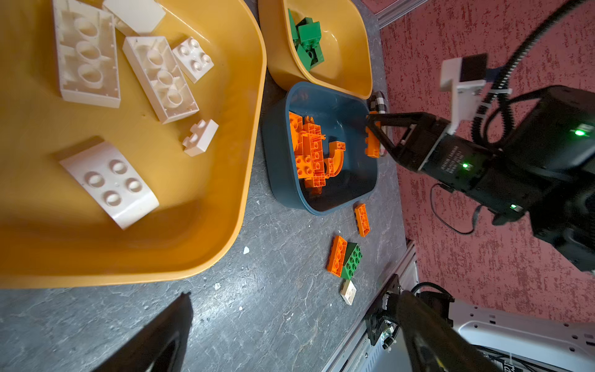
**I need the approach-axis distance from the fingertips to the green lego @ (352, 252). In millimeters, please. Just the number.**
248

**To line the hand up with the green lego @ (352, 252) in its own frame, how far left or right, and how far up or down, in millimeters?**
113 to the right; 210 down

